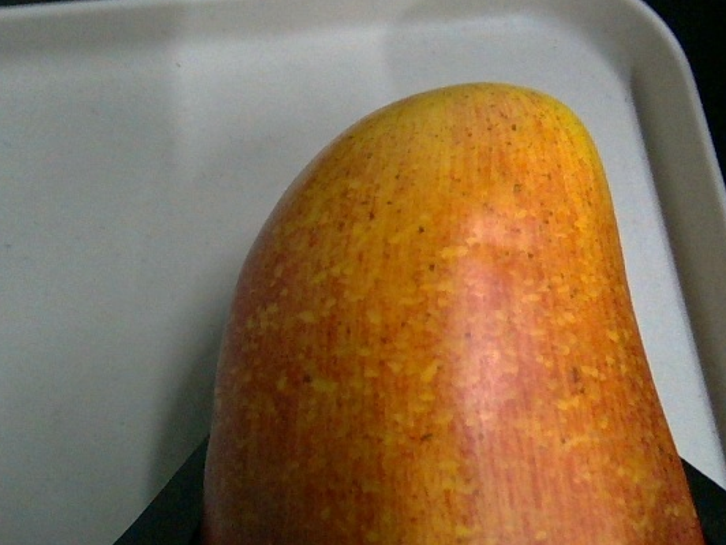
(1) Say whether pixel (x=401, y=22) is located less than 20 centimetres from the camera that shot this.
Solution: yes
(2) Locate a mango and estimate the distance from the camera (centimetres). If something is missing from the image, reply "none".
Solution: (x=461, y=379), 5.4 centimetres
